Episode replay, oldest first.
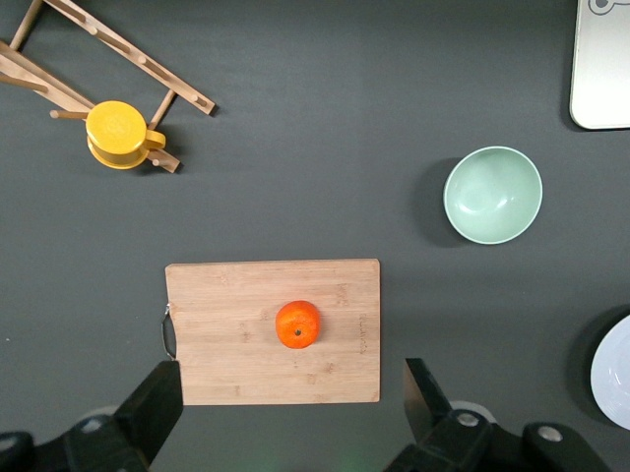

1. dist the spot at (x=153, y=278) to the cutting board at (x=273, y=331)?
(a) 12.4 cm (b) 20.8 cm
b
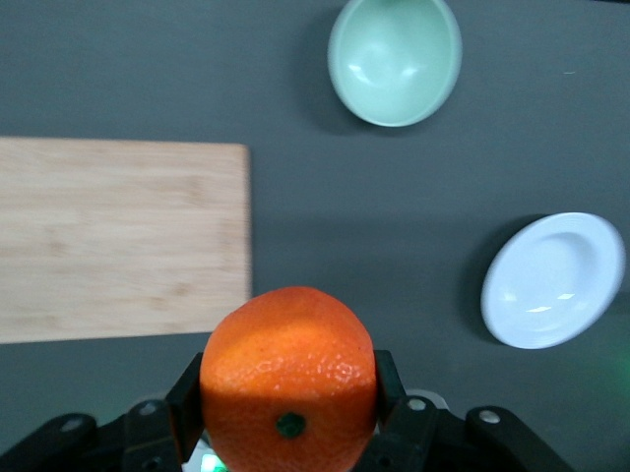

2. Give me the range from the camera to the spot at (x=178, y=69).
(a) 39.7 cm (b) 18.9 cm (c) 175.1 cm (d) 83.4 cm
a
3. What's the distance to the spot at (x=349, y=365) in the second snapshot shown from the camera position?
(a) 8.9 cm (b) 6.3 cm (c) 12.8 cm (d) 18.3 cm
c
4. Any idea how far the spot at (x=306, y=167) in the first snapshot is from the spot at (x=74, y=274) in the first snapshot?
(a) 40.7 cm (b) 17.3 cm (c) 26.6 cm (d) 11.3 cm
a
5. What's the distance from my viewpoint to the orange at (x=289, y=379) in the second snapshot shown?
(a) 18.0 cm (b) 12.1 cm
b
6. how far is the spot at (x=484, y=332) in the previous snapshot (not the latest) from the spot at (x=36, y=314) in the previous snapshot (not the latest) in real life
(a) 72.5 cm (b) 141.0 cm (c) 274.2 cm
a
